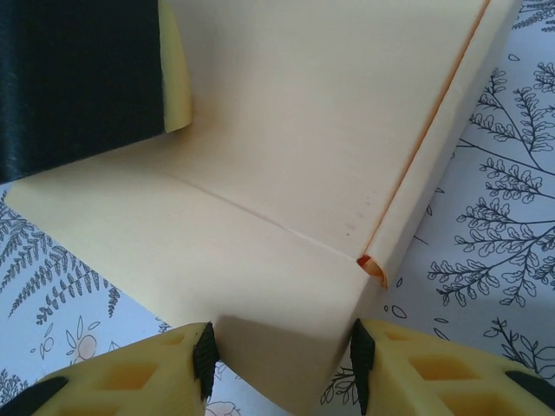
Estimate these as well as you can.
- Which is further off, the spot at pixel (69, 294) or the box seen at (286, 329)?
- The spot at pixel (69, 294).
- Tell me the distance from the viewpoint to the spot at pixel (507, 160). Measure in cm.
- 11.5 centimetres.
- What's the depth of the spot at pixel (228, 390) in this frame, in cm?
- 12.1 centimetres.
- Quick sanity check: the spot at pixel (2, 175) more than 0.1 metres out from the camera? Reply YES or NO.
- NO.
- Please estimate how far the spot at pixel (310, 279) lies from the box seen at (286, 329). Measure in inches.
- 0.6 inches.
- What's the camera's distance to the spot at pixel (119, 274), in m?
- 0.109 metres.
